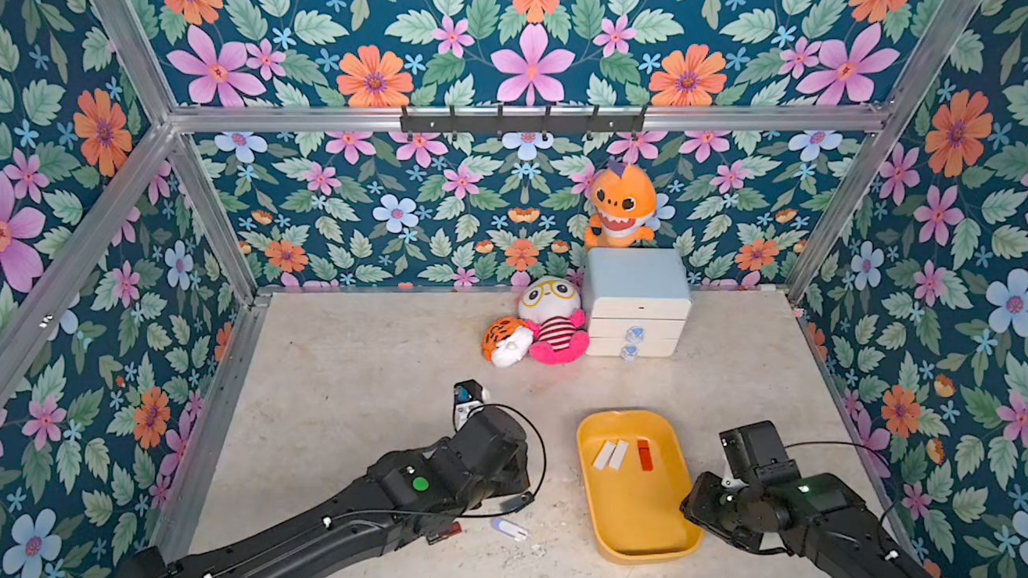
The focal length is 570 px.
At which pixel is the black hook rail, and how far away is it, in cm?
(500, 123), 93.8 cm
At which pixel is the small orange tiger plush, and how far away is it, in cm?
(505, 341), 105.7 cm
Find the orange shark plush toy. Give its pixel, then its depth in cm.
(623, 203), 98.3 cm
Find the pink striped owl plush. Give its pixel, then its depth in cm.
(550, 306), 111.1 cm
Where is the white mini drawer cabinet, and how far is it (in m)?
(638, 298), 1.006 m
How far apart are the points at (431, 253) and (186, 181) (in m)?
0.466
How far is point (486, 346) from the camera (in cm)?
109.3
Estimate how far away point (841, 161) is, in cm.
102.9
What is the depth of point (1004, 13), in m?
0.767
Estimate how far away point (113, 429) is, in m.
0.861
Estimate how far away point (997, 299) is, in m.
0.783
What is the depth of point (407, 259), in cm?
121.2
